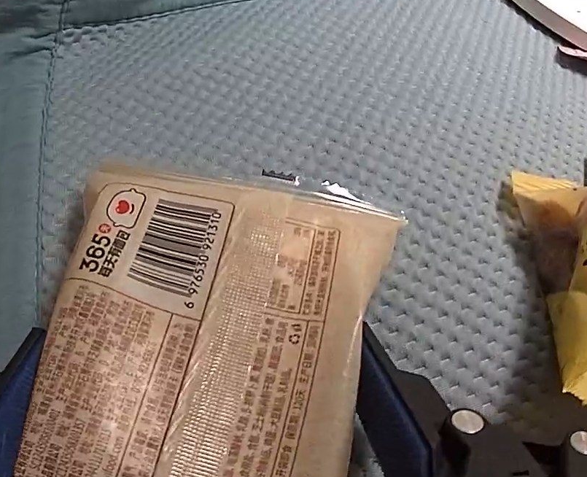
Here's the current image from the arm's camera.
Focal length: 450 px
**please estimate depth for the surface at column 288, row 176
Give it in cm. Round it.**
15

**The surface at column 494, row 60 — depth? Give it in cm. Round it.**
19

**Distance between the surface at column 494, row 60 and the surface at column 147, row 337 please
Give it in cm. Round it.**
20

